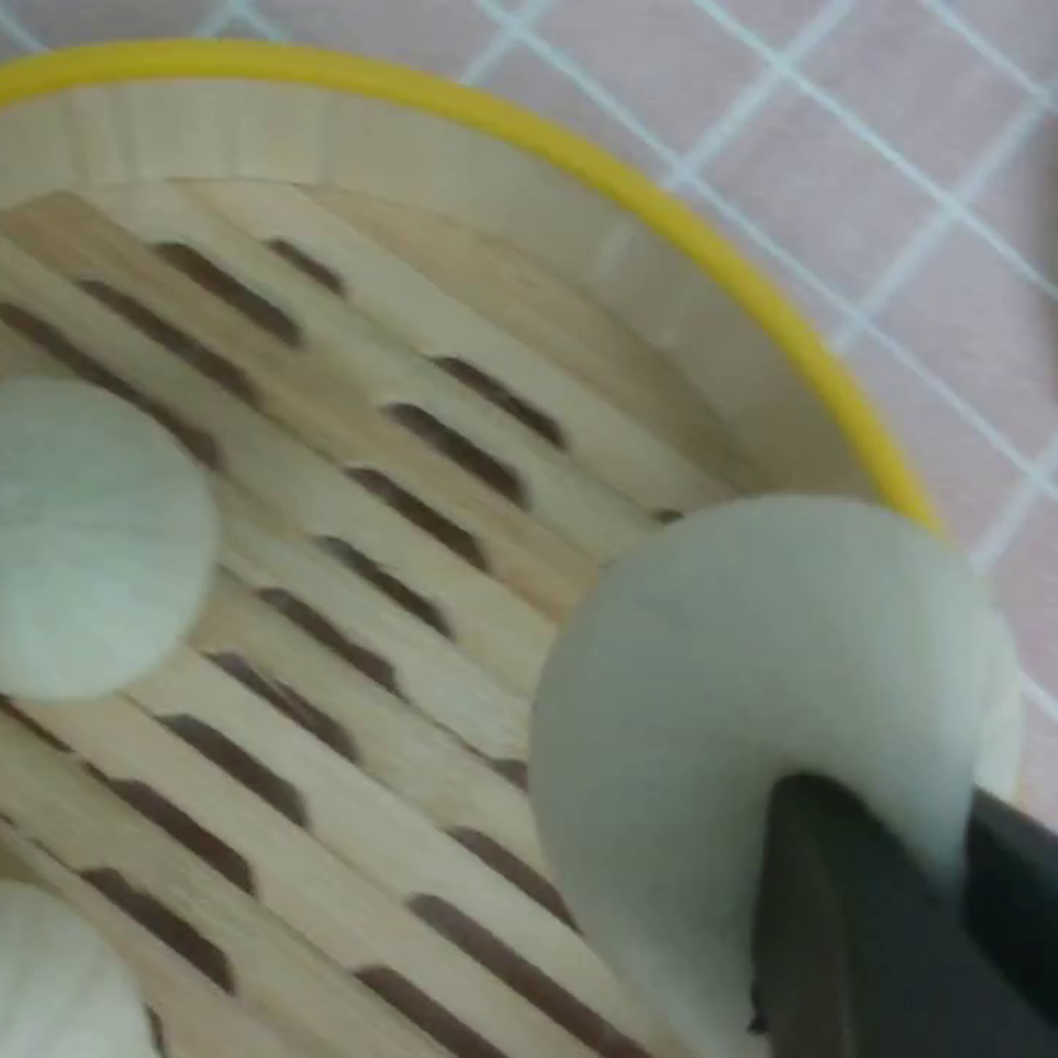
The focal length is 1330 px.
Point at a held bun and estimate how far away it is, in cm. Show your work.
Pixel: (741, 691)
Endpoints: (568, 905), (973, 576)
Size in pixels = sqrt((973 - 568)**2 + (905 - 576)**2) = 522 px
True size ~ 4.4 cm
Distance from the camera = focal length * true size / size in pixels = 1330 * 4.4 / 522 = 11.2 cm
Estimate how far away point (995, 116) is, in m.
0.30
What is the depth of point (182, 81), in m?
0.23
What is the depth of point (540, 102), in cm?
29.4
